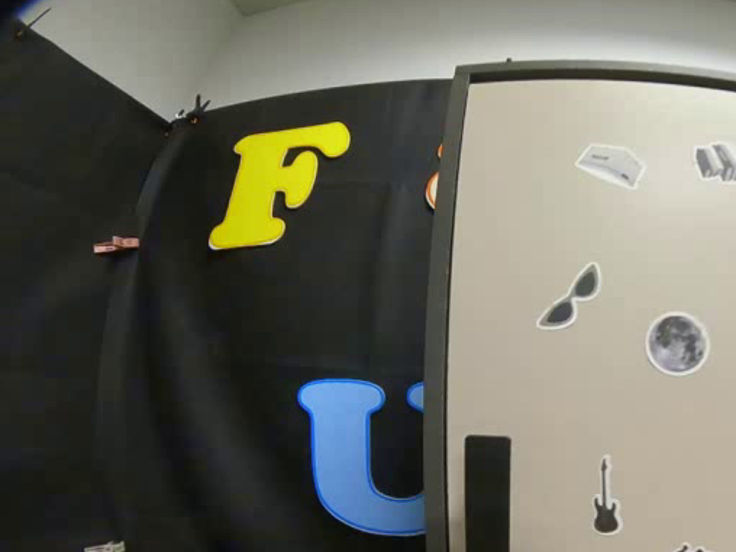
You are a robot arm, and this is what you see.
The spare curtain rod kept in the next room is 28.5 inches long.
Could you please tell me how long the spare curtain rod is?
28.5 inches

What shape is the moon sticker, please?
Round, like a circle

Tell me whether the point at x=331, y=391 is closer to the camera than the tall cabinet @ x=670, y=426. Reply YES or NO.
NO

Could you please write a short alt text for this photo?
Colourful letters on a black cloth beside a beige panel decorated with grey and black stickers.

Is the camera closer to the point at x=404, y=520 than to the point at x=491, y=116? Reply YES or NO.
NO

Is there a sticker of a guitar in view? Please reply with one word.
Yes

